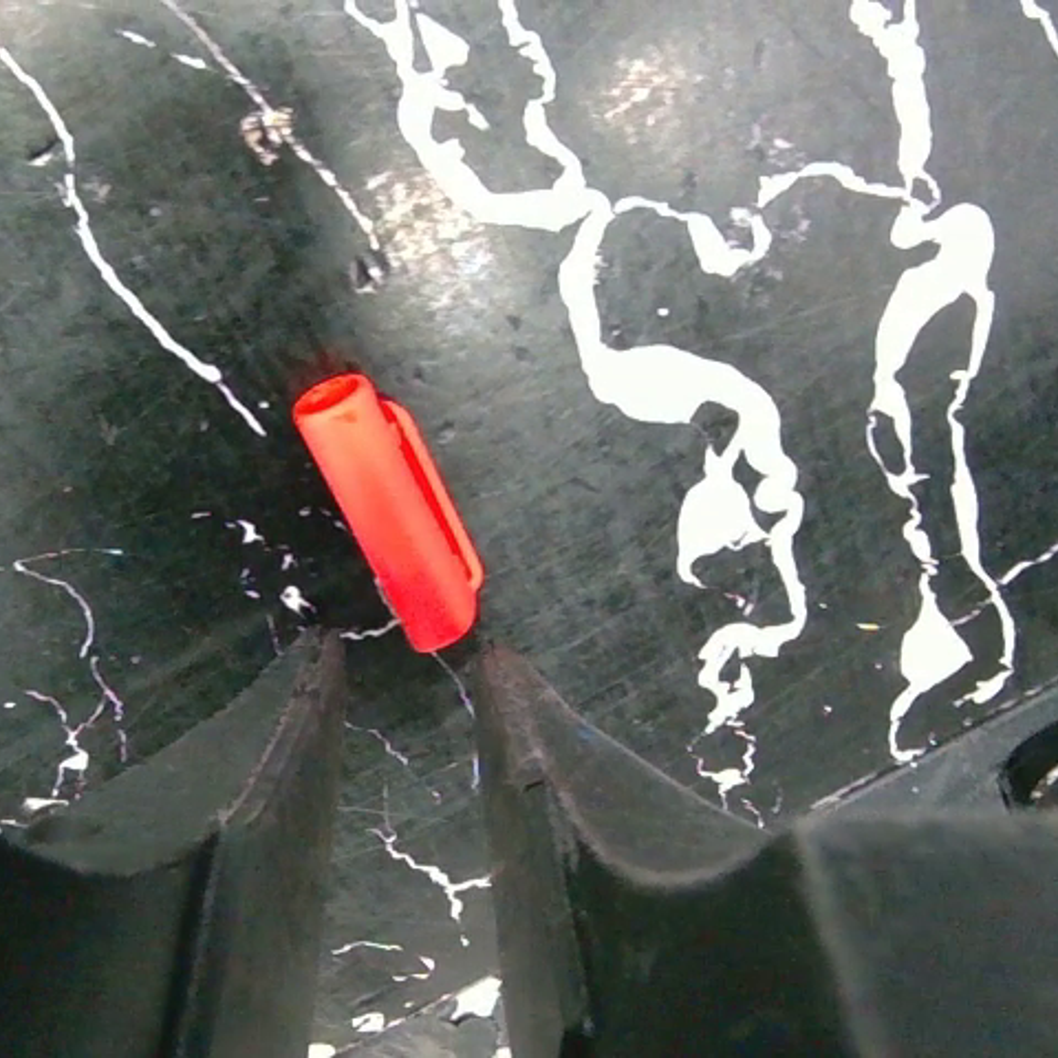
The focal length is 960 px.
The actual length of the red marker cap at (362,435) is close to 0.04 m.
